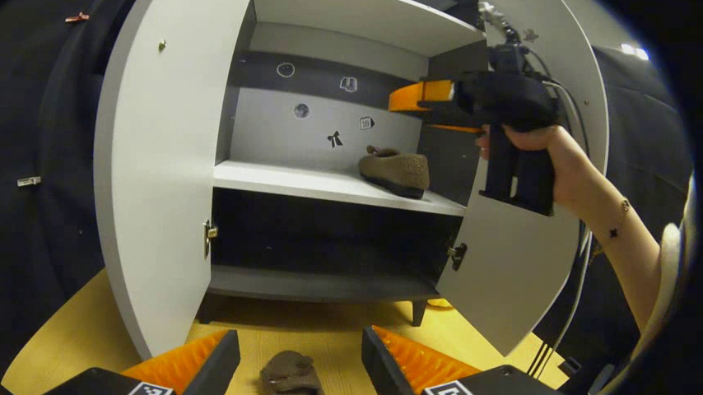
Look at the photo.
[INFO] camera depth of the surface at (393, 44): 62 centimeters
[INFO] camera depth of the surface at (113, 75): 8 centimeters
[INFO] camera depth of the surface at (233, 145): 60 centimeters
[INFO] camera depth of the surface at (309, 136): 64 centimeters
